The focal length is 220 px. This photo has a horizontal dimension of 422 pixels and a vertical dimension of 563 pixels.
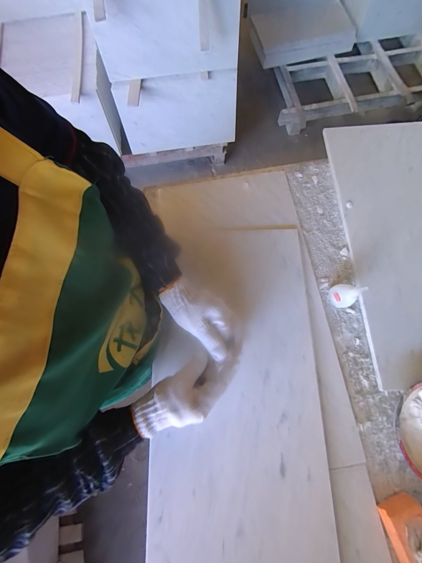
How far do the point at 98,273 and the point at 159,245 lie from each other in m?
0.127

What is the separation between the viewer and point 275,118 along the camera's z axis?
4.712 ft

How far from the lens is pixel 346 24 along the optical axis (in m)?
1.300

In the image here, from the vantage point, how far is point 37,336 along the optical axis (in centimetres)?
17.1

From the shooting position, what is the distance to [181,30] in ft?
2.965

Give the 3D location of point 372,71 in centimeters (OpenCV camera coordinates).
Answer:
(101.7, -131.8, 142.1)

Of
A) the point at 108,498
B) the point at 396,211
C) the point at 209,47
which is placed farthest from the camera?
the point at 108,498

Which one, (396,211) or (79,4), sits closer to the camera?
(396,211)

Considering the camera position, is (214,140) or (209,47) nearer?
(209,47)

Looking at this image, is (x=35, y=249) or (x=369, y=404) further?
(x=369, y=404)

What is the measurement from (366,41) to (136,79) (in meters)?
1.532

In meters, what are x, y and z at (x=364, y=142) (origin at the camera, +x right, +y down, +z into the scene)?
(0.376, -0.342, 0.552)

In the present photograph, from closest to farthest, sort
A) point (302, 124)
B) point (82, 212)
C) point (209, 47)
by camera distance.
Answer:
point (82, 212) < point (209, 47) < point (302, 124)

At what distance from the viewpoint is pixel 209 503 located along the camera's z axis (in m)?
0.363

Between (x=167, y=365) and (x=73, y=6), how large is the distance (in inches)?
68.18

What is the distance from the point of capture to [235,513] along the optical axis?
0.357 meters

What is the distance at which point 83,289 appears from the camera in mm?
213

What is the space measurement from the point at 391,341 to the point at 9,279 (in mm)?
583

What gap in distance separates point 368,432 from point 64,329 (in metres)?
0.517

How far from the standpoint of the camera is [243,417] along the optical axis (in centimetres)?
39.2

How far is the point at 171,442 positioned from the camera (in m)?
0.380

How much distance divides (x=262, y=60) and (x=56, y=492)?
210.5cm

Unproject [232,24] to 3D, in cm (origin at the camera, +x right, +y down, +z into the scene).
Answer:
(8.5, -101.7, 89.1)
